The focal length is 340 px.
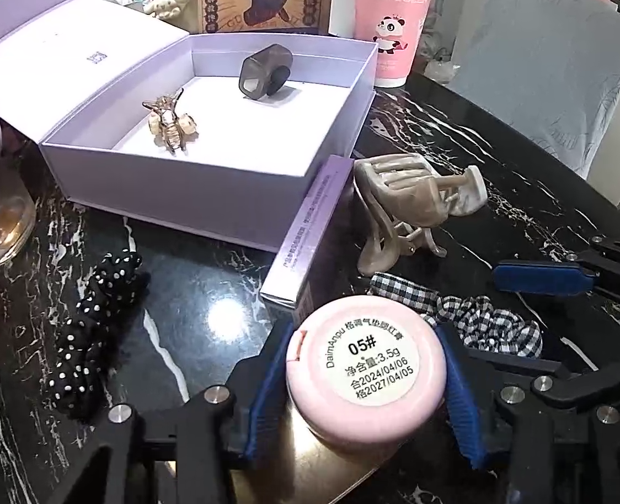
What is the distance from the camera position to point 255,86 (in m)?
0.297

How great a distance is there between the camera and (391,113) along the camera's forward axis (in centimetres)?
29.9

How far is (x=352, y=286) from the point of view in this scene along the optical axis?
184mm

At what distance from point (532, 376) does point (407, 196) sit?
0.287 ft

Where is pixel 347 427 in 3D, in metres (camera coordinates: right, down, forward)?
(0.009, 0.047, 0.082)

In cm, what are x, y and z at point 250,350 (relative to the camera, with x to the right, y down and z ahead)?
(-3.1, 4.9, 16.3)

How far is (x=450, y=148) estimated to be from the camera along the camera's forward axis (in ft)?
0.865

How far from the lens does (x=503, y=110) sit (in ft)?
2.208

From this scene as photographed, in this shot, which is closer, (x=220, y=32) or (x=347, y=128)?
(x=347, y=128)

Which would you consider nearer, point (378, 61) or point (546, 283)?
point (546, 283)

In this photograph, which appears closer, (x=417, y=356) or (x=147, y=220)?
(x=417, y=356)

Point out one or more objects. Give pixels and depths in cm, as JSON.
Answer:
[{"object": "grey clip", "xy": [263, 72], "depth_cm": 28.1}, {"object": "slim lilac carton", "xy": [310, 227], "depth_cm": 14.2}, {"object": "open lilac box", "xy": [208, 176], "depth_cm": 16.6}, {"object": "dotted black scrunchie", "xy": [97, 316], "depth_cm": 15.3}, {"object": "pink blush compact", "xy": [365, 367], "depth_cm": 9.2}, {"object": "gold insect clip", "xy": [169, 127], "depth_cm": 25.6}]

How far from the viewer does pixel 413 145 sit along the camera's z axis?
26.6 centimetres

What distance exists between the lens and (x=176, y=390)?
15.0 centimetres

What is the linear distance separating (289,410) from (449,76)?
5.671ft

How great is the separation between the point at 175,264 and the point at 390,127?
21.2 centimetres

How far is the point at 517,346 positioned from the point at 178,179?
19.0 cm

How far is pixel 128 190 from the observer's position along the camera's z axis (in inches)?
7.80
